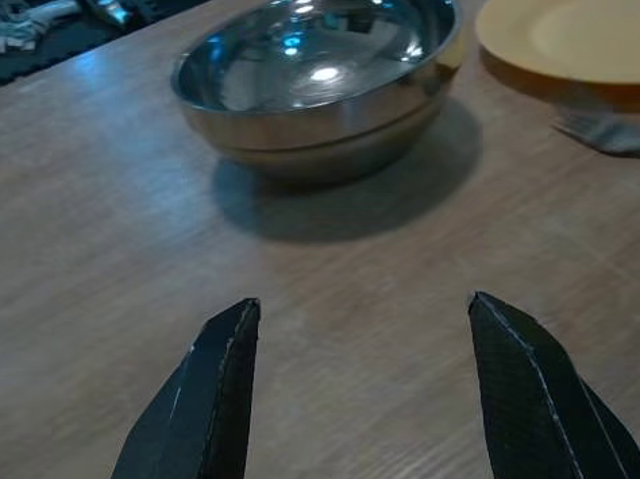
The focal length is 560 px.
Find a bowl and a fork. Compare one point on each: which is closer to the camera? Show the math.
Bowl: pixel (317, 87), depth ≈ 33.7 cm
Fork: pixel (600, 130), depth ≈ 30.0 cm
Comparison: 30.0 < 33.7
Closer to the camera: fork
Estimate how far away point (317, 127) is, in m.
0.27
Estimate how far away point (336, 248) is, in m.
0.28
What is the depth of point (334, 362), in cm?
22.8
